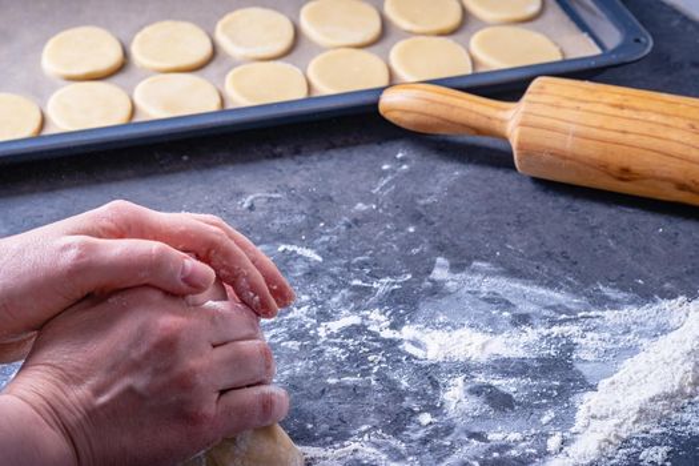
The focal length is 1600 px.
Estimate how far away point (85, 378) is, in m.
0.721
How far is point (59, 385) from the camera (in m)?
0.716
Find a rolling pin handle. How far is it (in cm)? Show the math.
Pixel: (445, 111)
Edges: (380, 101), (513, 120)
Span in the image = √((513 - 380)² + (120 - 101)²) = 134 px
True span ≈ 8.2 cm
Depth = focal length · true span / span in the image = 1600 · 8.2 / 134 = 97.9 cm
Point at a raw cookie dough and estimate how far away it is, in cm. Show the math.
Pixel: (511, 47)
Edges: (470, 45), (559, 49)
Span in the image = √((559 - 470)² + (49 - 45)²) = 89 px
True span ≈ 6.2 cm
Depth = focal length · true span / span in the image = 1600 · 6.2 / 89 = 111.5 cm
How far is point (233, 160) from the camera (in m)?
1.004
